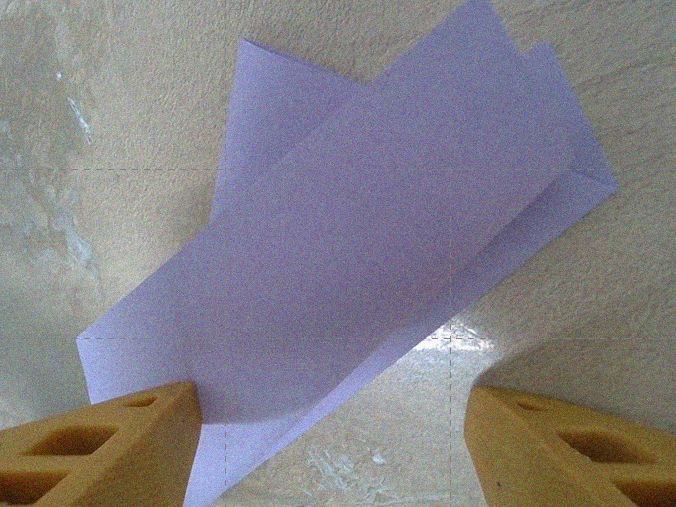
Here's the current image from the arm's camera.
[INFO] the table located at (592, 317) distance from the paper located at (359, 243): 4.3cm
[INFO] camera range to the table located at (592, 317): 7.3cm
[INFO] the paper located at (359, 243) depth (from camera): 7.5cm
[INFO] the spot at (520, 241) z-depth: 7.2cm
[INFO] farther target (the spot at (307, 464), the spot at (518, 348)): the spot at (307, 464)
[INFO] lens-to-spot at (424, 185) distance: 6.9cm
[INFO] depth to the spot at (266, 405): 9.2cm
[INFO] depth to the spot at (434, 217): 7.0cm
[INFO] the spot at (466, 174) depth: 6.7cm
